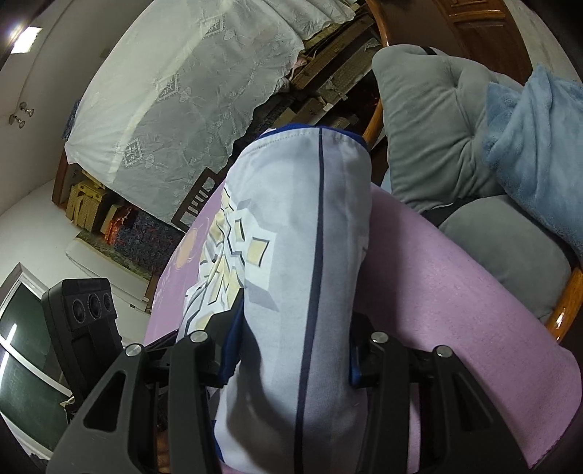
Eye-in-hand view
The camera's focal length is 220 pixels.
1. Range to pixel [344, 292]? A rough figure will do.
I'd say 9 cm.
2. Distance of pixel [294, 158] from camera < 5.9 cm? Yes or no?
no
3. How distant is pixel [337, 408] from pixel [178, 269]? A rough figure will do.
About 74 cm, straight-line.
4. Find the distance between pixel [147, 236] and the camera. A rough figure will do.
It's about 151 cm away.
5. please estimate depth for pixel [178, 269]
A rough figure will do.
Approximately 70 cm.
